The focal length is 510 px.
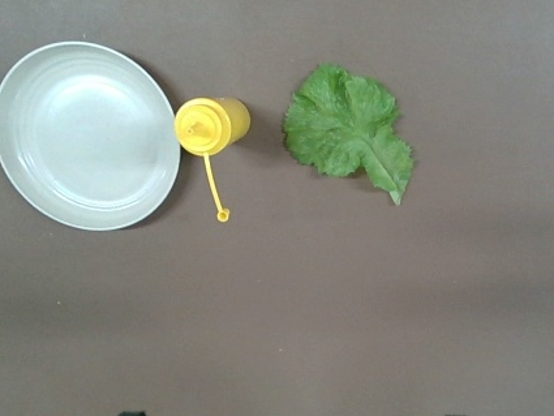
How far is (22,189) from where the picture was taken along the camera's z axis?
0.59 metres

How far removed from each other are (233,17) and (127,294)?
34.3 cm

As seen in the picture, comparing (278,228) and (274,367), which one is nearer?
(278,228)

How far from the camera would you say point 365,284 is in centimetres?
59.9

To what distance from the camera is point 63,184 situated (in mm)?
598

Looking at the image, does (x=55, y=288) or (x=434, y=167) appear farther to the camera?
(x=55, y=288)

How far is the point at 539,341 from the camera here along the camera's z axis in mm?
594

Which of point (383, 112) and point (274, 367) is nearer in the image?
point (383, 112)

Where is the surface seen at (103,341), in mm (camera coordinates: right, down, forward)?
(-216, 167, 647)

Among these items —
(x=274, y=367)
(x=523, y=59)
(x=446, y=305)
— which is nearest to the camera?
(x=523, y=59)

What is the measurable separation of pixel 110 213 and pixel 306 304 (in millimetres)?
251

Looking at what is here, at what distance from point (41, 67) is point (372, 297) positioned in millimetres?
442

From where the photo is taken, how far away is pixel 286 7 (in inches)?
21.21

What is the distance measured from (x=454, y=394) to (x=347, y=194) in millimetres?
301

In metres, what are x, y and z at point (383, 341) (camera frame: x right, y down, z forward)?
(0.134, 0.167, 0.614)

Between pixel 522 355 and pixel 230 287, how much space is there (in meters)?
0.38

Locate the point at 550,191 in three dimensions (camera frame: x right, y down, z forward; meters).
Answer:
(0.315, -0.020, 0.552)

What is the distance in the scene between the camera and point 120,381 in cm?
65.9

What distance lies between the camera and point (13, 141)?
0.58 m

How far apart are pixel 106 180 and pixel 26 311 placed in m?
0.20

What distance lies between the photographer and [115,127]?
0.58 meters

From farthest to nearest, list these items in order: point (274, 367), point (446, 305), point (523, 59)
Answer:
point (274, 367) > point (446, 305) > point (523, 59)

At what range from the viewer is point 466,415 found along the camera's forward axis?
24.69 inches
